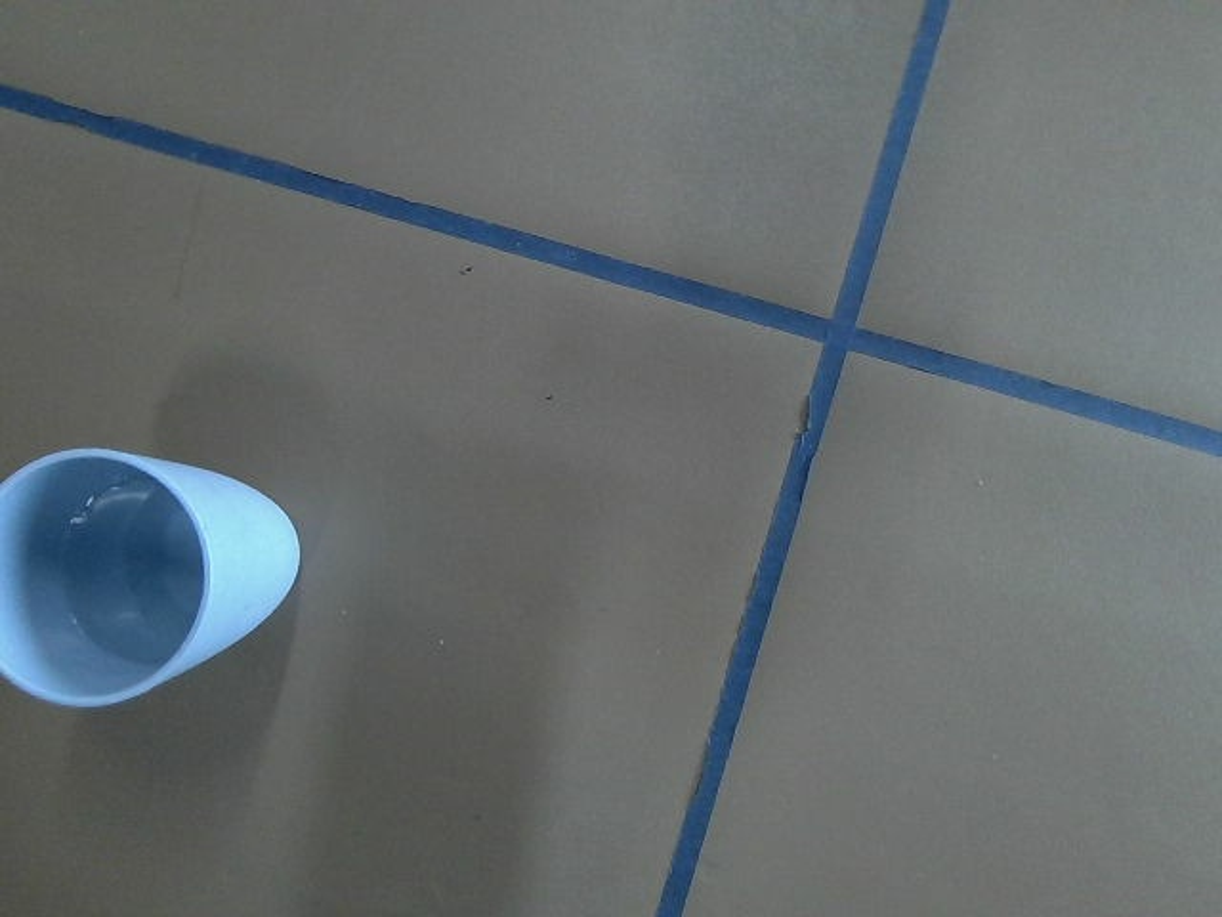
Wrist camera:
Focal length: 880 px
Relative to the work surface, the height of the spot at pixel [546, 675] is 0.0 cm.
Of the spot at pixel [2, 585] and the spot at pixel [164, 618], the spot at pixel [164, 618] is lower.
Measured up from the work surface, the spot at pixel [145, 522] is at 3.0 cm.
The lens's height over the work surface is 37.1 cm.
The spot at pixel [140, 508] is 3.4 cm above the work surface.
